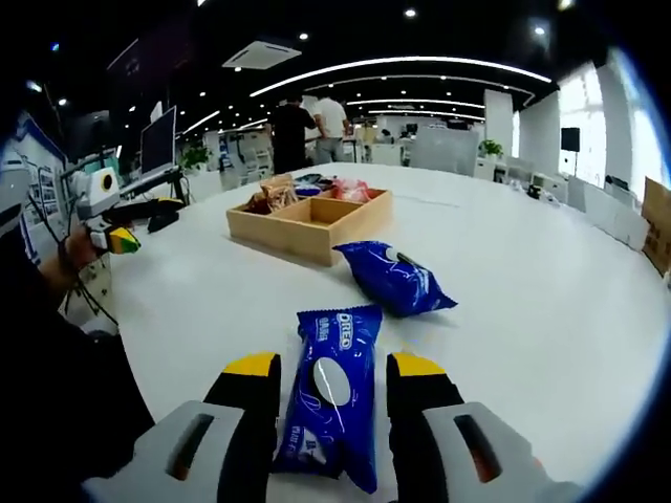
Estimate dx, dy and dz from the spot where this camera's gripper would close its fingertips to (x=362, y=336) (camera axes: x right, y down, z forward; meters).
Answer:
(0.005, -0.008, -0.006)

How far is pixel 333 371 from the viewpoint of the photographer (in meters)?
0.10

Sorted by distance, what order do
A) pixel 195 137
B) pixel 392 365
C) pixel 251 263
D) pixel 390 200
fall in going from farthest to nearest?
pixel 195 137 → pixel 390 200 → pixel 251 263 → pixel 392 365

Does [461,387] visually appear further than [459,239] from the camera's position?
No

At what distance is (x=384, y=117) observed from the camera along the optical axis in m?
4.93

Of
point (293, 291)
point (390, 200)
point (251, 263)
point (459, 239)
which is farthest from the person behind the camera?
point (390, 200)

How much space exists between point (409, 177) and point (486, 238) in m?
0.52

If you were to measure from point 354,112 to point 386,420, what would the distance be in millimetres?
6237

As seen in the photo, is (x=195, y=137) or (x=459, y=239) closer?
(x=459, y=239)

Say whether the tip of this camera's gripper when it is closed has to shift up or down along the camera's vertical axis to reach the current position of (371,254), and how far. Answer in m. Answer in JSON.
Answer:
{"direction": "up", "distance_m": 0.057}

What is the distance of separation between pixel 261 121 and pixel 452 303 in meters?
6.03

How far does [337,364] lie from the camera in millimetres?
102

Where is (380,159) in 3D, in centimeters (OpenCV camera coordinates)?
(114.8, -239.4, 508.2)

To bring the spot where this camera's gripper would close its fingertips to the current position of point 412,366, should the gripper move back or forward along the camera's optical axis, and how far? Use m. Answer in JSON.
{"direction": "back", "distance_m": 0.042}

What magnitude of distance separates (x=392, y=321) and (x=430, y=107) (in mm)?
6837

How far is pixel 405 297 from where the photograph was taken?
157 millimetres

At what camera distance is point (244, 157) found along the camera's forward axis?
14.862 ft

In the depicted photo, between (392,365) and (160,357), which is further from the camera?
(160,357)

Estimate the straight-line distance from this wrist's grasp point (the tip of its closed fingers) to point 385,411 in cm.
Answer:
4.8

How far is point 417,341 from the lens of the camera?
0.15 m

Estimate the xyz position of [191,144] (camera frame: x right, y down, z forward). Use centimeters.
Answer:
(-388.3, -303.5, 452.6)

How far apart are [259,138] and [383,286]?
5.66 metres

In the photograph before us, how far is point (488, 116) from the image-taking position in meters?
3.56

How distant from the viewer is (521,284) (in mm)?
190

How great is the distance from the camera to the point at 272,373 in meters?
0.09

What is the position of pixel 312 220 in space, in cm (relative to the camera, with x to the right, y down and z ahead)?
(-3.5, -5.8, 36.5)

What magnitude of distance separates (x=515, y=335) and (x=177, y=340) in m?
0.30
